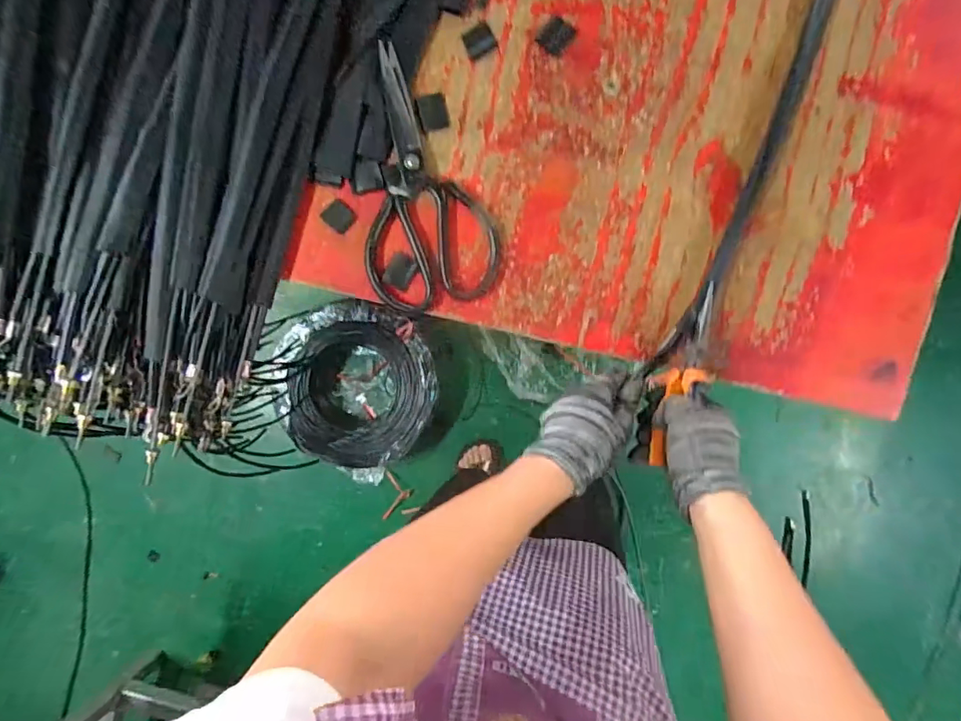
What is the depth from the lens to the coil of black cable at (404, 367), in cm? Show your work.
Opposite edges: (355, 299), (355, 469)
Actual size parallel to the image plane ≈ 40.0 cm
Size in pixels = 469 - 299 = 170 px
Focal length ≈ 500 px
Distance = focal length * actual size / size in pixels = 500 * 40.0 / 170 = 117.6 cm
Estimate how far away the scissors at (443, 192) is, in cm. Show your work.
Opposite edges: (392, 45), (377, 296)
Actual size parallel to the image plane ≈ 22.3 cm
Size in pixels = sqrt((392 - 377)^2 + (296 - 45)^2) = 251 px
Distance = focal length * actual size / size in pixels = 500 * 22.3 / 251 = 44.4 cm
